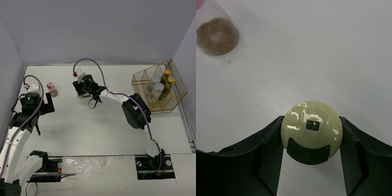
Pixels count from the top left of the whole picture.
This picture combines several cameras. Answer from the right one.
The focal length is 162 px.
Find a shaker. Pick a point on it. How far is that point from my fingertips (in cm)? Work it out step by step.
Where the fingertips would meet: pixel (311, 119), depth ~ 14.9 cm
Shaker: pixel (310, 123), depth ~ 11.9 cm
Ahead = object depth - fingertip depth = 11.9 - 14.9 = -3.0 cm
Right of the fingertips ~ 0.0 cm
Down from the fingertips ~ -0.2 cm
Total distance = sqrt(ahead**2 + right**2 + down**2) = sqrt((-3.0)**2 + 0.0**2 + (-0.2)**2) = 3.0 cm
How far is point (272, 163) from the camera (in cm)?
10.2
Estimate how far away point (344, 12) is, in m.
0.271
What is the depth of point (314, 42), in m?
0.253
